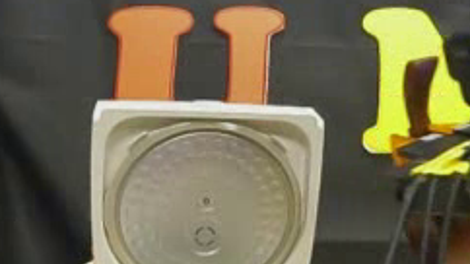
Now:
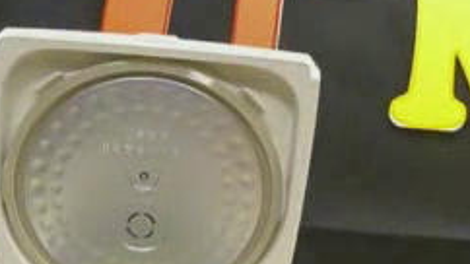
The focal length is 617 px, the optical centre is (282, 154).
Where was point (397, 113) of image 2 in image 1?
[369, 141]
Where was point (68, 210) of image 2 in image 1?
[152, 229]
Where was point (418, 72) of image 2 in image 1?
[384, 107]
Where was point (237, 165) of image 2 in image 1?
[271, 190]
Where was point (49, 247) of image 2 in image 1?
[139, 257]
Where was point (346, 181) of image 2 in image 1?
[332, 199]
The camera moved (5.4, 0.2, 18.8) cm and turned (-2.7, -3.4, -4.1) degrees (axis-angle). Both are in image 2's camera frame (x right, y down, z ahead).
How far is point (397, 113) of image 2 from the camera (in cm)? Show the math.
Match in image 1: (369, 141)
Lens distortion: too large to triangulate
Estimated depth ≈ 87.2 cm
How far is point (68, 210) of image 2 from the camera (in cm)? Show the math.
Match in image 1: (152, 229)
Lens distortion: too large to triangulate
Estimated depth ≈ 40.2 cm
